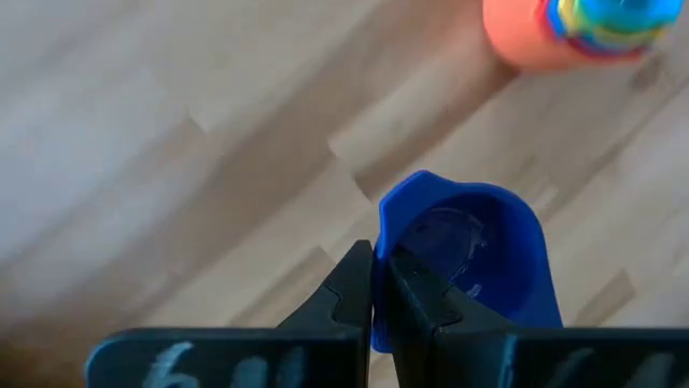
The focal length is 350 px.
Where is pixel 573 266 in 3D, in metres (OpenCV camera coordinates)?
(0.174, 0.054, 0.266)

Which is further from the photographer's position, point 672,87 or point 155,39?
point 672,87

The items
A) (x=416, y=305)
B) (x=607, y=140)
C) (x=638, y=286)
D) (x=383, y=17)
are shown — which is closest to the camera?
(x=416, y=305)

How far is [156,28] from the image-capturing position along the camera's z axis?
17.1cm

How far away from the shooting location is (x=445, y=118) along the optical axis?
8.63 inches

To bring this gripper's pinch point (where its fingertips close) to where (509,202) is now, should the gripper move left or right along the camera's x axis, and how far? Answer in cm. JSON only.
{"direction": "right", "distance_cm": 3.7}

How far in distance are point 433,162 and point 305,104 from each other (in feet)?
0.288

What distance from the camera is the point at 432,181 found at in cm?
9.2

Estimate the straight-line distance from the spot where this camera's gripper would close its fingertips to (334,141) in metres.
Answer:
0.108

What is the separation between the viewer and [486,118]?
0.227 metres

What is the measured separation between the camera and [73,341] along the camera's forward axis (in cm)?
18.2

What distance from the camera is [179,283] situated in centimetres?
19.2

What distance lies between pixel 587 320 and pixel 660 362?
0.990ft

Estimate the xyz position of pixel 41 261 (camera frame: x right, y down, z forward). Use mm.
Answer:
(-153, 32, 173)

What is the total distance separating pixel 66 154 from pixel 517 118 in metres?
0.262

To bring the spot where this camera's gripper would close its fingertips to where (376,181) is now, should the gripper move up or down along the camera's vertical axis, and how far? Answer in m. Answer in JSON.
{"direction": "up", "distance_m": 0.028}

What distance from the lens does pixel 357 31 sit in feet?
0.647

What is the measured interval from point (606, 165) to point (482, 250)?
0.695ft

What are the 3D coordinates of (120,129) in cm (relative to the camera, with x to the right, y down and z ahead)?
(-11.4, -3.4, 17.4)

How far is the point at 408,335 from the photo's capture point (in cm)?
7.3

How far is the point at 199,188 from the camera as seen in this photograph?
18.8 centimetres

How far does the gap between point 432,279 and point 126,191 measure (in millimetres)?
168

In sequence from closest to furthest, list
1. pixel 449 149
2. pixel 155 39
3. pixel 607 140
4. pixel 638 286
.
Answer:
1. pixel 155 39
2. pixel 449 149
3. pixel 607 140
4. pixel 638 286

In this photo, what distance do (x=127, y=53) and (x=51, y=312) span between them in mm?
137

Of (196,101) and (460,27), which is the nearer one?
(196,101)

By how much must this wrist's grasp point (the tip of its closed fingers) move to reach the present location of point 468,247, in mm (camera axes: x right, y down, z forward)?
(31, -2, 6)

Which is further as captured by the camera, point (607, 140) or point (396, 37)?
point (607, 140)
